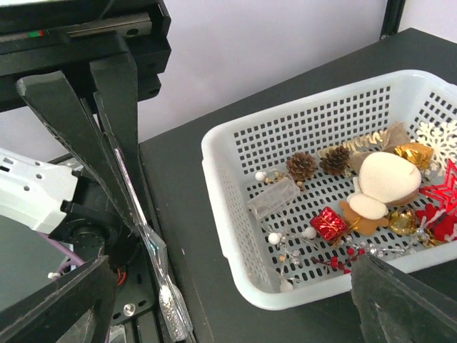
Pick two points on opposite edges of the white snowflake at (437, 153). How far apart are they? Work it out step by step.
True span ≈ 6.8 cm
Opposite edges: (436, 125), (439, 175)
Span in the image = √((439 − 436)² + (175 − 125)²) = 50 px
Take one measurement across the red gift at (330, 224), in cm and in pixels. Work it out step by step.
True span ≈ 3.3 cm
Opposite edges: (320, 234), (339, 216)
Span in the image = √((339 − 320)² + (234 − 216)²) = 26 px
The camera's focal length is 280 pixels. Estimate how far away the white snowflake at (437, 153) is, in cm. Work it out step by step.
Depth = focal length × true span ÷ span in the image = 280 × 6.8 ÷ 50 = 38.1 cm
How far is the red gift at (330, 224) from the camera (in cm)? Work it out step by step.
Depth = focal length × true span ÷ span in the image = 280 × 3.3 ÷ 26 = 35.5 cm
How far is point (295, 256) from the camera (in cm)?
36.0
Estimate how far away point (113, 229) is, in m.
0.324
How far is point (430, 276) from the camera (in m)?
0.324
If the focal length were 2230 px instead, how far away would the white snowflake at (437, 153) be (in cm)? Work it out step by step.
Depth = focal length × true span ÷ span in the image = 2230 × 6.8 ÷ 50 = 303.3 cm
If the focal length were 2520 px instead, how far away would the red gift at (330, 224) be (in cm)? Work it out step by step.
Depth = focal length × true span ÷ span in the image = 2520 × 3.3 ÷ 26 = 319.8 cm
